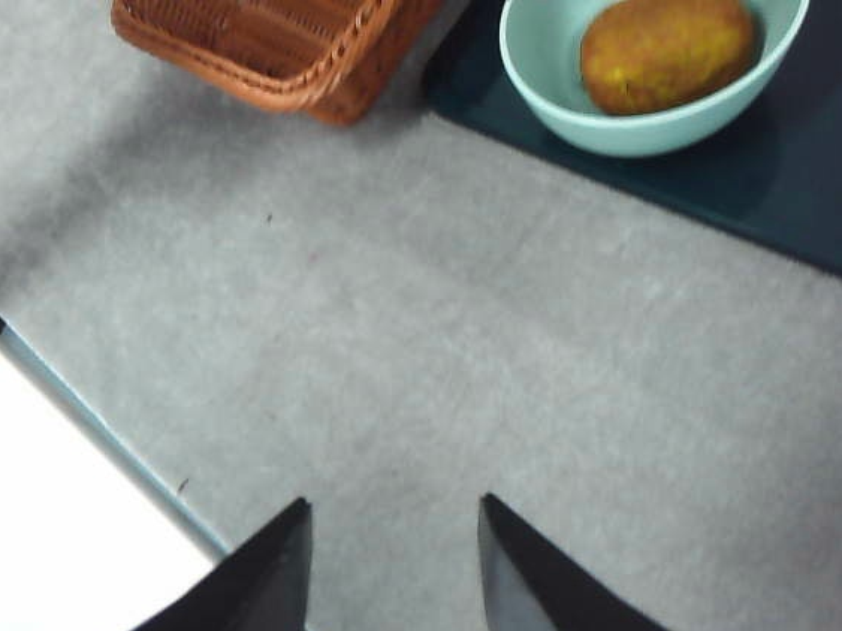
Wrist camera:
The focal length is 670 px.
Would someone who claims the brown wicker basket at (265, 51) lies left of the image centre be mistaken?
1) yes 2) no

2

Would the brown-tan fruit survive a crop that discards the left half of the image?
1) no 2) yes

2

